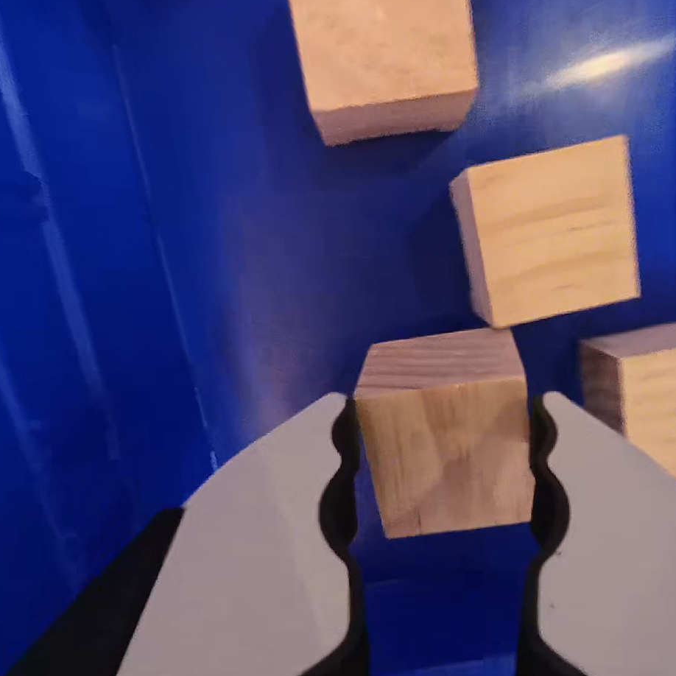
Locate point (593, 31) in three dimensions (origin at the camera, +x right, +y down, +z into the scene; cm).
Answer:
(7.5, -8.6, 17.9)

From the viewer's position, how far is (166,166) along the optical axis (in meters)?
0.192

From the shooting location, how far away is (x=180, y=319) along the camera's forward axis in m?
0.196

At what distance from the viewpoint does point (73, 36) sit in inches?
6.74

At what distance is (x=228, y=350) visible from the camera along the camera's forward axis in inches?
7.74

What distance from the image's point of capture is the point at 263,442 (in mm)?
110

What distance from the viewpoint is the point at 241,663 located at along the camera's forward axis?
0.218 ft

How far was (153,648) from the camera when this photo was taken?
2.78 inches

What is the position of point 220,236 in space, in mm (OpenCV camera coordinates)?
(-32, -27, 193)

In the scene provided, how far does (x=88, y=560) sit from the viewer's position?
134 millimetres

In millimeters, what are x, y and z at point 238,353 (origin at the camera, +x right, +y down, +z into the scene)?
(-29, 7, 197)

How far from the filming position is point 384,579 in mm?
202
